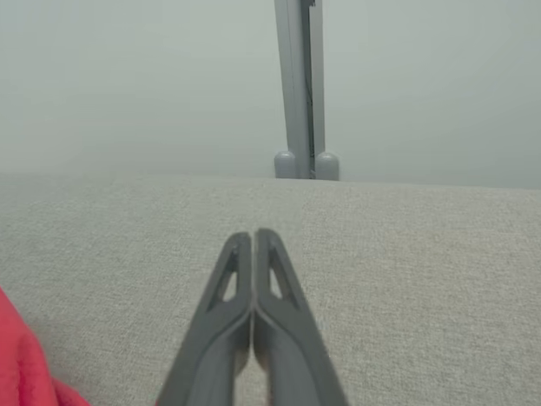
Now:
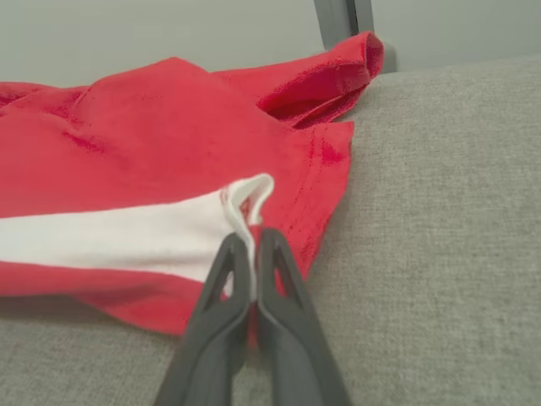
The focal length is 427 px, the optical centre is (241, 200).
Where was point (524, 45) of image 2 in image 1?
[429, 168]
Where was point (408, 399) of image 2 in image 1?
hidden
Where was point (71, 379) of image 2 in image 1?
[122, 305]
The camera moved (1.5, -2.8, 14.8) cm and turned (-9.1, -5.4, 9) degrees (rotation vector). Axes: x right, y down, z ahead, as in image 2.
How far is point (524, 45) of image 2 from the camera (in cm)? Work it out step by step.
Match in image 1: (429, 168)
Lens distortion: too large to triangulate
Depth ≈ 49.4 cm
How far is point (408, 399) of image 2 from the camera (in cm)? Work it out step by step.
Match in image 1: hidden, so can't triangulate
Depth ≈ 10.7 cm
